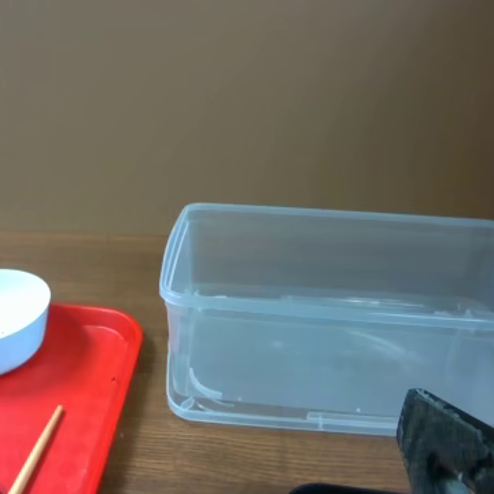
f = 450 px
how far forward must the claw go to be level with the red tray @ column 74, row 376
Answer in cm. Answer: About 21.7 centimetres, forward only.
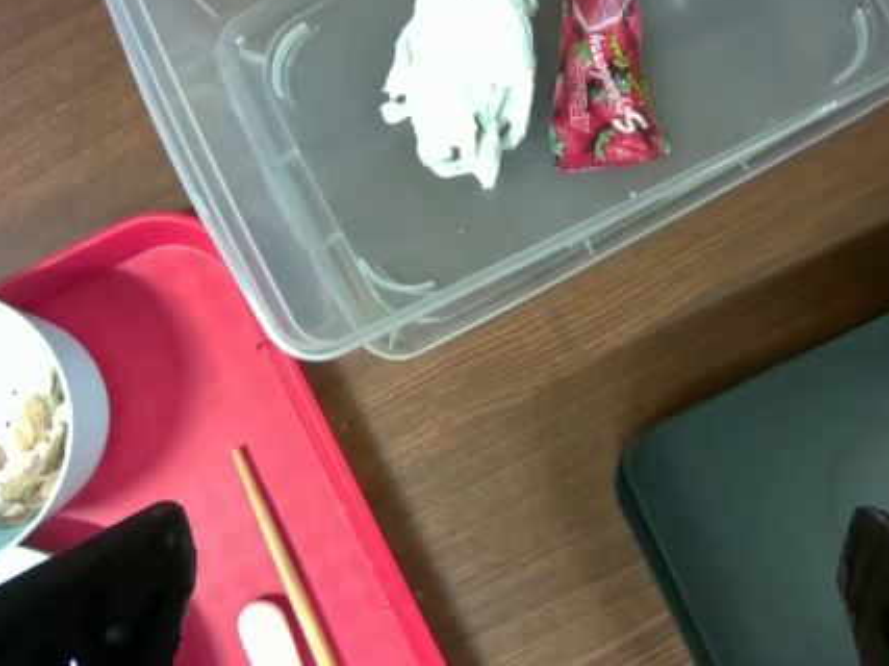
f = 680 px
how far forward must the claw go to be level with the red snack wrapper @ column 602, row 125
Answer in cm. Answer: About 24.2 centimetres, forward only.
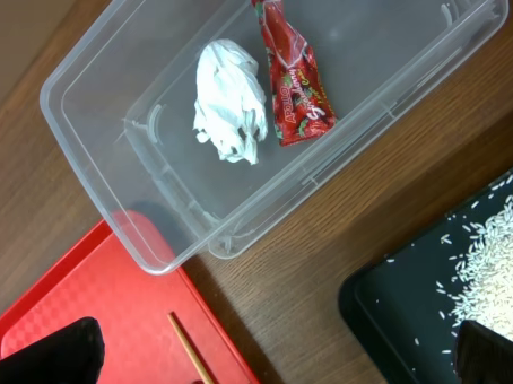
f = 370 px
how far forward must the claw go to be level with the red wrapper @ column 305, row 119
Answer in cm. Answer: About 23.1 centimetres, forward only.
